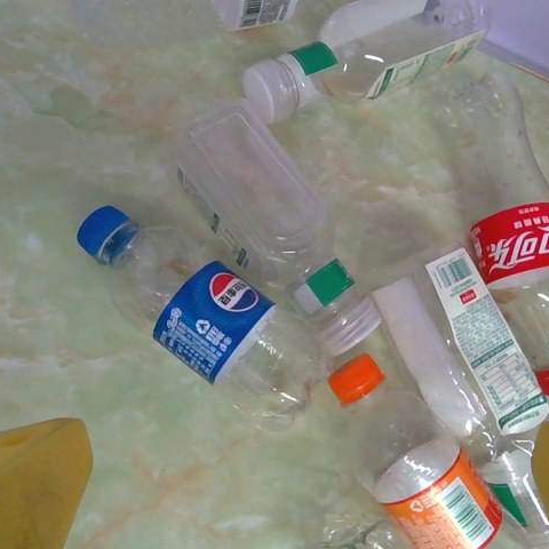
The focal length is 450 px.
* **jaw tip to the Coca-Cola bottle near (523, 251) distance:** 0.256 m
